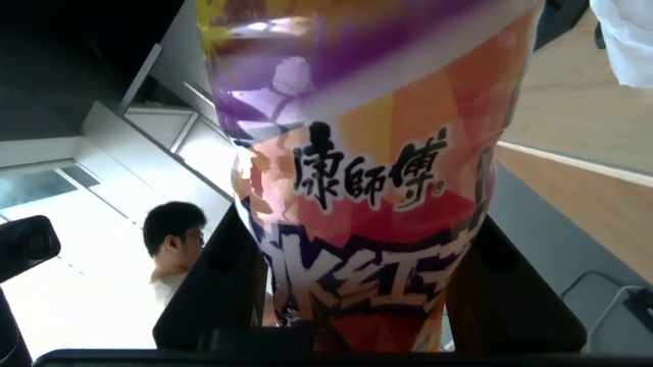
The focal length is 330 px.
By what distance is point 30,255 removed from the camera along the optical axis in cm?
18.1

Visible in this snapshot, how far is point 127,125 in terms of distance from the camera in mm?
2553

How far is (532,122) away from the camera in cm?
54.7

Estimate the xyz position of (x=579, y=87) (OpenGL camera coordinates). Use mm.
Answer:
(373, 143, -493)

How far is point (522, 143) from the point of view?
530 millimetres

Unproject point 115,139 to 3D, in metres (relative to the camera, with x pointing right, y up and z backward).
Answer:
(-1.629, 0.350, -2.597)

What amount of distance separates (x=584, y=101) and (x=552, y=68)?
0.661ft

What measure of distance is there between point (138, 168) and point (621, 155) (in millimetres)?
2902

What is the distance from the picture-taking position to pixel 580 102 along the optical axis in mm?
462

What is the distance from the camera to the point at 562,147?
0.430m

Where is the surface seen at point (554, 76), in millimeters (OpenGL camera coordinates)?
(402, 189, -587)

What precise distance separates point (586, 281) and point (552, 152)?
4.546 feet

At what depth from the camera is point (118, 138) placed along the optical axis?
2.595m

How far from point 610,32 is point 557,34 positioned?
1.292 ft

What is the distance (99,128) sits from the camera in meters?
2.590

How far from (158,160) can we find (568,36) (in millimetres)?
2631

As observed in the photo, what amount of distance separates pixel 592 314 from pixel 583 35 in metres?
1.246

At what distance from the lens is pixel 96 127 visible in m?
2.590
